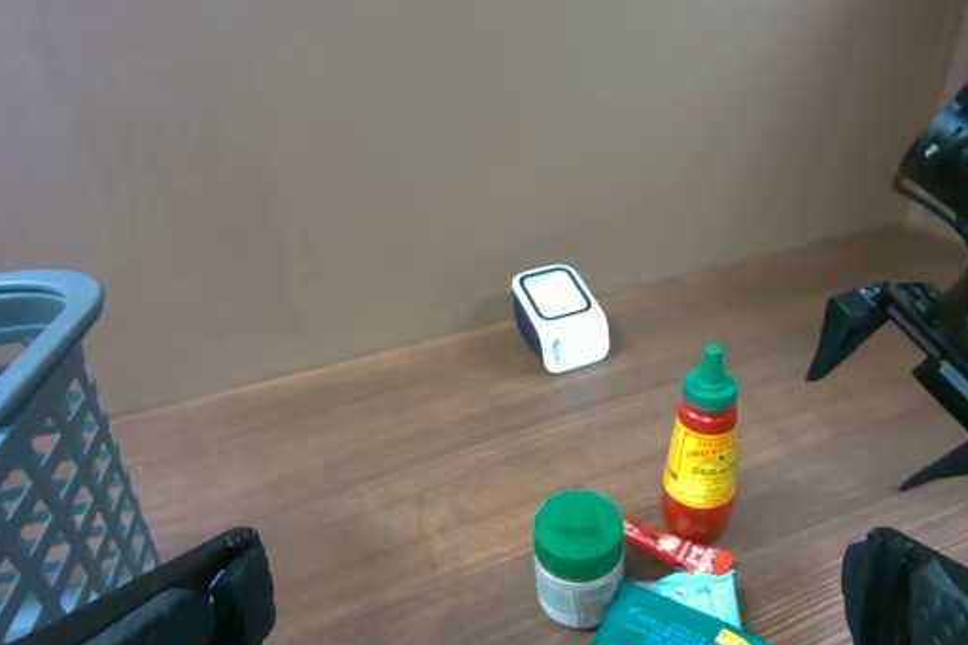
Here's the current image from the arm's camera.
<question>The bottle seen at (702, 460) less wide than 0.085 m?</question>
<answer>yep</answer>
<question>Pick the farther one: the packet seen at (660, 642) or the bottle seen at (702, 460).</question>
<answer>bottle</answer>
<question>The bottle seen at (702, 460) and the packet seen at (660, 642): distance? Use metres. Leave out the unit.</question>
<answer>0.136</answer>
